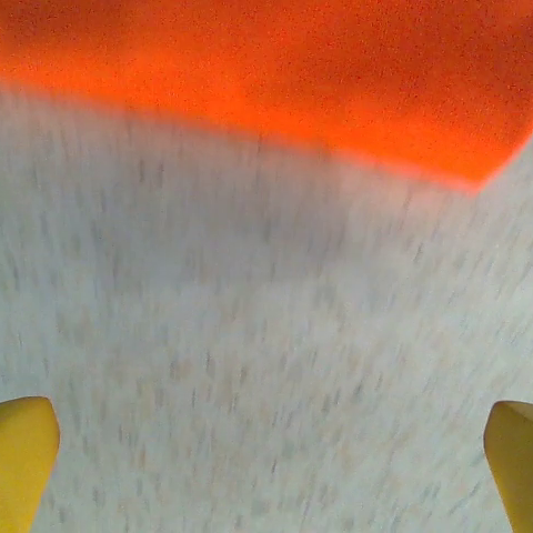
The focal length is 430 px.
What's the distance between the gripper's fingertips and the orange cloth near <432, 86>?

Estimated at 12.2 cm.

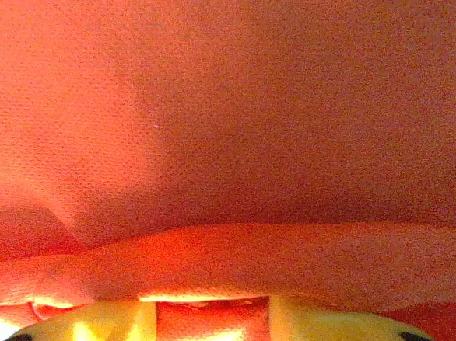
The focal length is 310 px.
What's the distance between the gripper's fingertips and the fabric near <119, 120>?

Estimated at 6.2 cm.

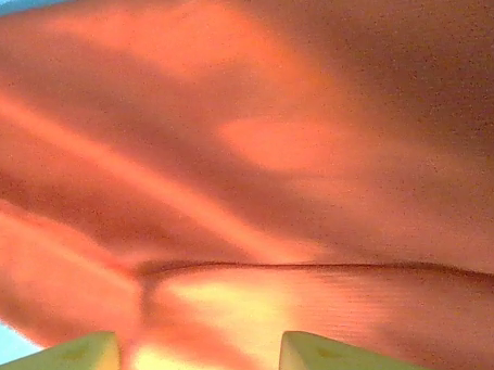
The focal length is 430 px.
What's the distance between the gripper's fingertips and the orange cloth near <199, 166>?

Estimated at 8.6 cm.

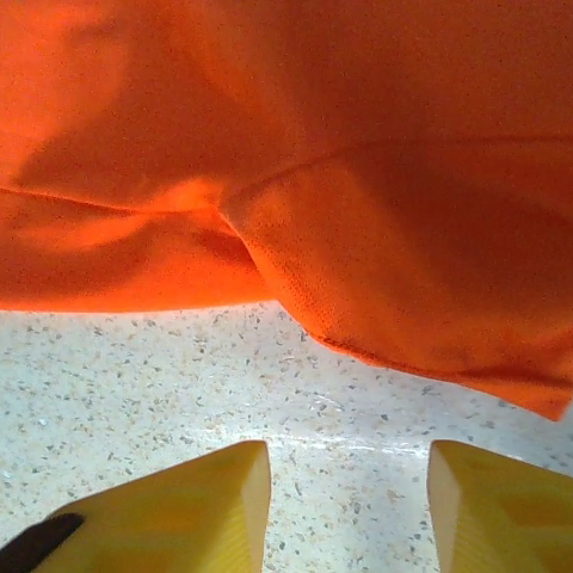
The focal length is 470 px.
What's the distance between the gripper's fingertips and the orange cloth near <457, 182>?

Estimated at 11.1 cm.

